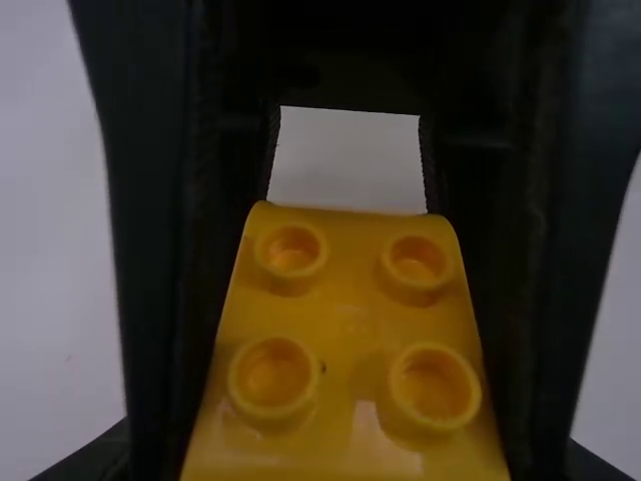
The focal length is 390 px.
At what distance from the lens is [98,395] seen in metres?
0.10

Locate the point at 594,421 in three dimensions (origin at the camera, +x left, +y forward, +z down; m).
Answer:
(-0.068, 0.099, 0.045)

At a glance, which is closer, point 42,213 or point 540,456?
point 540,456

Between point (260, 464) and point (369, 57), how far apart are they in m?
0.08

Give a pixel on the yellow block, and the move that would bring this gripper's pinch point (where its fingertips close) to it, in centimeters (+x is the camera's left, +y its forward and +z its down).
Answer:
[350,321], offset (-0.2, -4.2, -2.4)

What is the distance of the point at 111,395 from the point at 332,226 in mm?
85

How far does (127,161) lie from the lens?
3.7 cm

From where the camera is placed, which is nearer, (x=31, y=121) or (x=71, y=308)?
(x=71, y=308)

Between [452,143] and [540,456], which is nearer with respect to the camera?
[540,456]

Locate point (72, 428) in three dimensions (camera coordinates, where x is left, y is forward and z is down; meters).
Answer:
(0.066, 0.099, 0.047)

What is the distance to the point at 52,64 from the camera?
0.761 ft

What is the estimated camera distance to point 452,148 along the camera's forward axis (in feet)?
0.28

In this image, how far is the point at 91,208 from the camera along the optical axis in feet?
0.49

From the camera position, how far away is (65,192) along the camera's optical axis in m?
0.16

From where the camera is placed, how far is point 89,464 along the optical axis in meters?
0.05

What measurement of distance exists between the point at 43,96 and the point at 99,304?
5.99 inches

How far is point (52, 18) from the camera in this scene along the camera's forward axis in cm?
27.7

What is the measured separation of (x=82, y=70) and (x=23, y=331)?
0.577 feet
